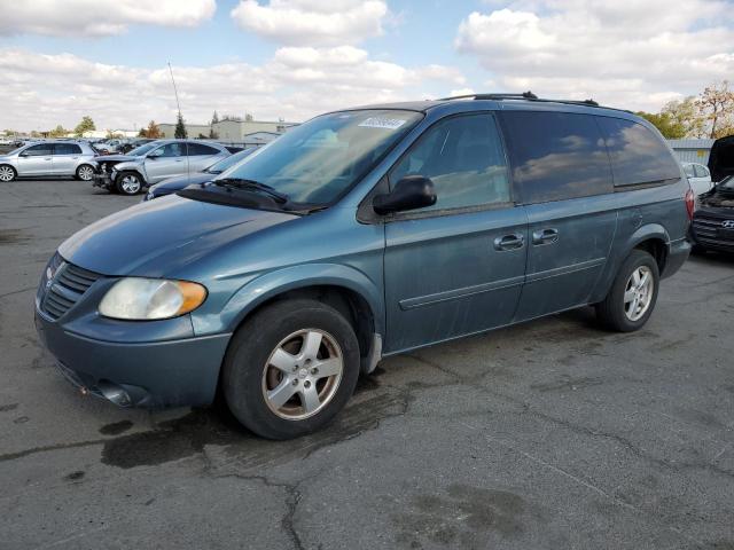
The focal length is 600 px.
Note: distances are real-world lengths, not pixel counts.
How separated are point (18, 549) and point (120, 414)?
44.3 inches

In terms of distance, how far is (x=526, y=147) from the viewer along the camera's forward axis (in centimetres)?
406

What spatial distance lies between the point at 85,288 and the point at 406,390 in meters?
1.97

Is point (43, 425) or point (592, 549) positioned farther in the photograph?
point (43, 425)

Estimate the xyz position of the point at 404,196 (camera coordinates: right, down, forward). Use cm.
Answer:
(20, -42, 320)

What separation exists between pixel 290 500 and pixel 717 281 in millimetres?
6846

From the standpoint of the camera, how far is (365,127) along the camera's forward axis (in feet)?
12.6

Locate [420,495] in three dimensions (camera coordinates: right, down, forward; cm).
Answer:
(24, 98, 268)

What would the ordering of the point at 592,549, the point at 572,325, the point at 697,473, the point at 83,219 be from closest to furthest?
the point at 592,549 < the point at 697,473 < the point at 572,325 < the point at 83,219

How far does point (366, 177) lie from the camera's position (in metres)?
3.37

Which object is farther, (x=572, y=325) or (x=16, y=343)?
(x=572, y=325)

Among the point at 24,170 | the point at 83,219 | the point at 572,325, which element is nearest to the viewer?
the point at 572,325

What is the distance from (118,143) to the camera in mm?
51094

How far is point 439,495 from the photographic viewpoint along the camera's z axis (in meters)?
2.69

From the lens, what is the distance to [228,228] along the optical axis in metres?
3.07

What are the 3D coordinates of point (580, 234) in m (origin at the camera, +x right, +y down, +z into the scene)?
(1.53, -0.29, 4.32)

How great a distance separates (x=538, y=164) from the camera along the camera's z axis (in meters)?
4.11

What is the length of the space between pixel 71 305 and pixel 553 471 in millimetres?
2475

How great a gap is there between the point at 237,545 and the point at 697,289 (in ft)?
21.2

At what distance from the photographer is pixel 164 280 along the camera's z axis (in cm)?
276

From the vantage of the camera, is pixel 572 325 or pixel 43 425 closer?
pixel 43 425

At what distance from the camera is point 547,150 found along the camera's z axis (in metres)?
4.20

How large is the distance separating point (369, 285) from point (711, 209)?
7881 millimetres
